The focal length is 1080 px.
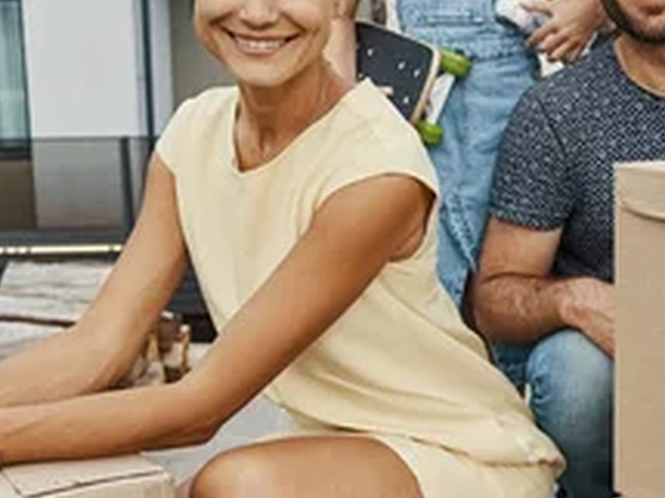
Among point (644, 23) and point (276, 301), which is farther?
point (644, 23)

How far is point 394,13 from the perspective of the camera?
7.92ft

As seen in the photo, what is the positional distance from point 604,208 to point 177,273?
0.78 metres

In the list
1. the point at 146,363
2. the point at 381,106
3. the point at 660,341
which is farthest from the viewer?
the point at 146,363

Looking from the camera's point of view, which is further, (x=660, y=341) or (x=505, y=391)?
(x=505, y=391)

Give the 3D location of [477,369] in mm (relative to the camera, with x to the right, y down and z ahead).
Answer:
(250, 206, 1827)

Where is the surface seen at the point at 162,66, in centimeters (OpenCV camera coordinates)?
(-157, -172, 1050)

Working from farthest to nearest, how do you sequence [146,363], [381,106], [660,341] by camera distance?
1. [146,363]
2. [381,106]
3. [660,341]

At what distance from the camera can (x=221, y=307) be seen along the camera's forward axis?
1.81m

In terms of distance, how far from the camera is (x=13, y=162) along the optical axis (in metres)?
9.78

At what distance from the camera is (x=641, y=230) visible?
4.77 ft

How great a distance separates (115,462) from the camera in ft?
4.74

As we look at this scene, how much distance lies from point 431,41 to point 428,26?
36mm

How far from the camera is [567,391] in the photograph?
77.4 inches

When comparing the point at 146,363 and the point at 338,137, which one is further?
the point at 146,363

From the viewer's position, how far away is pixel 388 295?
175 centimetres

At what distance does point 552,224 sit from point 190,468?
187 cm

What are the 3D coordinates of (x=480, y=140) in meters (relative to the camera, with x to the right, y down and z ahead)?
(0.33, -0.24, 2.32)

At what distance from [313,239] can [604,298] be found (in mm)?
627

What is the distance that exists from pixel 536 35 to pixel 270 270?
874 millimetres

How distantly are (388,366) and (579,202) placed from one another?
0.52 meters

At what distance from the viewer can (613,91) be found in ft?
6.50

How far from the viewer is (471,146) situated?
2328mm
